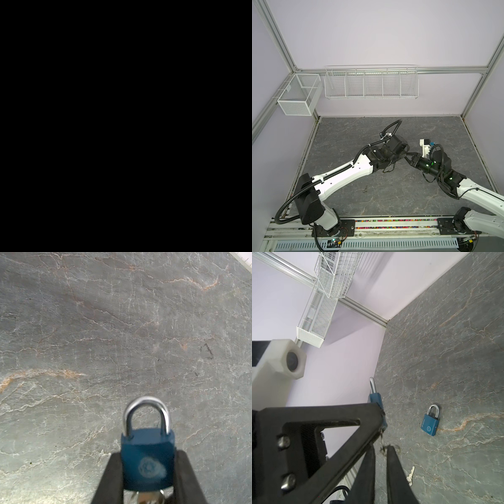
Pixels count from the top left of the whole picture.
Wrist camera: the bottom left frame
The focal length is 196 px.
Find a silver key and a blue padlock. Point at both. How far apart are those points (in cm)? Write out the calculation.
Silver key: at (143, 502), depth ~ 6.5 cm
Blue padlock: at (148, 444), depth ~ 8.4 cm
Difference in the image plane ~ 1.0 cm
Depth difference = 8.4 - 6.5 = 1.9 cm
Distance = sqrt(difference in the image plane**2 + depth difference**2) = sqrt(1.0**2 + 1.9**2) = 2.1 cm
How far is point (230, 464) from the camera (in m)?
0.472
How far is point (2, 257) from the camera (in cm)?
25.2
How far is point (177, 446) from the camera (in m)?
0.383
